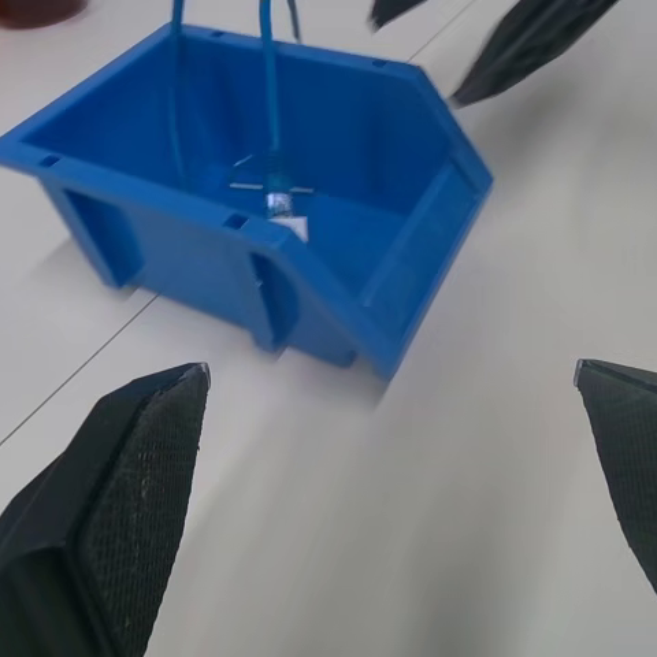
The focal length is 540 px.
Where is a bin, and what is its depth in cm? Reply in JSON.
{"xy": [385, 300], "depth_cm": 19.9}
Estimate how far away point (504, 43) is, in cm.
20.0
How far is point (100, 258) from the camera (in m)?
0.254
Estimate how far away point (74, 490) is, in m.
0.061
